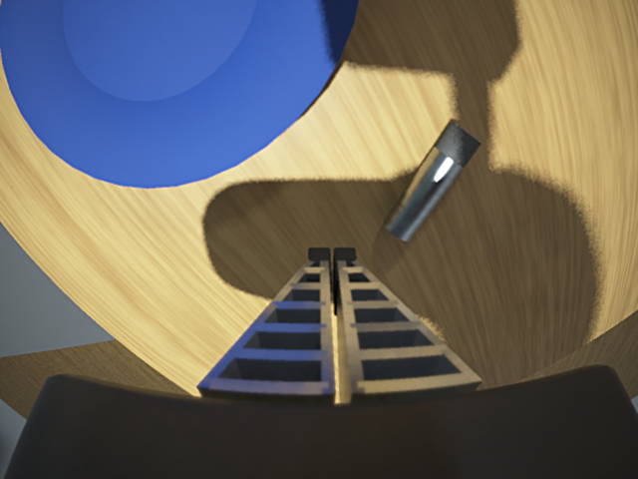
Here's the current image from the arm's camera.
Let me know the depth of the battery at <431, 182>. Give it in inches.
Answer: around 4.5 inches
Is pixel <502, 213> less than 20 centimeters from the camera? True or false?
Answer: true
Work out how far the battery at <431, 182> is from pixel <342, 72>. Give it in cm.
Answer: around 5.2 centimeters
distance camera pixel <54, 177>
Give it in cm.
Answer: around 12.0 centimeters
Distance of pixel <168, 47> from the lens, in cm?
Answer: around 9.2 centimeters
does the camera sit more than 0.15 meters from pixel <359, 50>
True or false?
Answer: false
